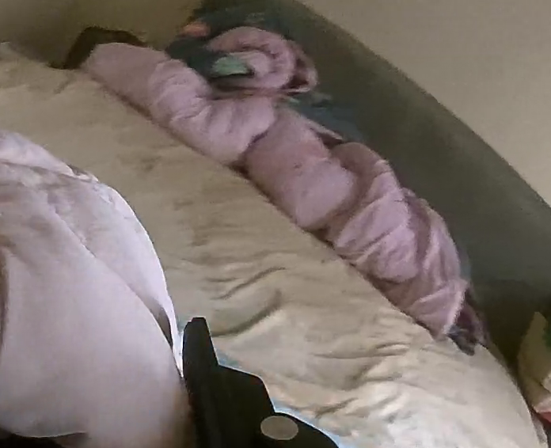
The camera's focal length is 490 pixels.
Input: The point at [307, 282] and the point at [499, 375]: which of them is farther from the lens?
Output: Of the point at [307, 282] and the point at [499, 375], the one with the larger depth is the point at [499, 375].
Input: The point at [0, 358] and the point at [389, 124]: which of them is farther from the lens?
Output: Of the point at [0, 358] and the point at [389, 124], the one with the larger depth is the point at [389, 124].
Input: The point at [427, 292] and the point at [326, 304]: which of them is farther from the lens?
Output: Of the point at [427, 292] and the point at [326, 304], the one with the larger depth is the point at [427, 292].
Input: What is the true 3D distance from the point at [326, 304] to the point at [0, 358] (meters)?
Output: Taking depth into account, the point at [326, 304] and the point at [0, 358] are 1.03 metres apart.
